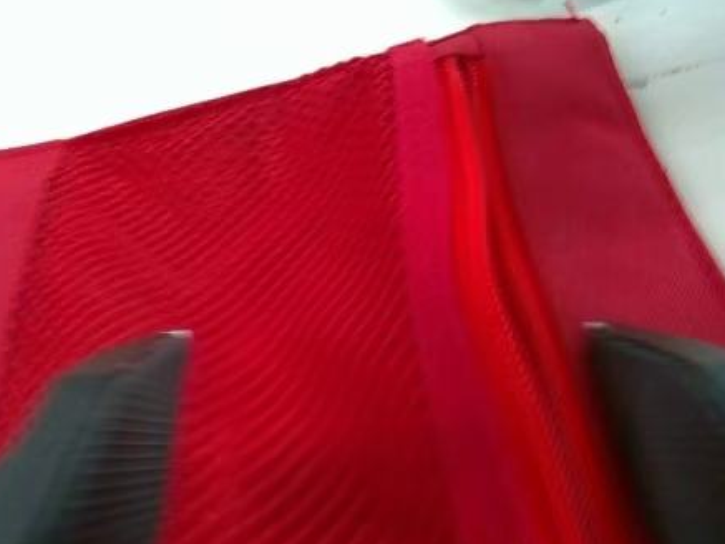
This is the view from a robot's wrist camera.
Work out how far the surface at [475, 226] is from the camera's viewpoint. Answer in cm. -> 12.2 centimetres.
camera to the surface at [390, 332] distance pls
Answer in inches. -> 4.3 inches.
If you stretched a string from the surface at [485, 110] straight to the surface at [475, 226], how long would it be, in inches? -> 1.4 inches.
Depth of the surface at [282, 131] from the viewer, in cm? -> 15.9 centimetres.
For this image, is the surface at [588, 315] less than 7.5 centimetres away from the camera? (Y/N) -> N.
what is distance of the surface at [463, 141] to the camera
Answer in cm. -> 13.7 centimetres.
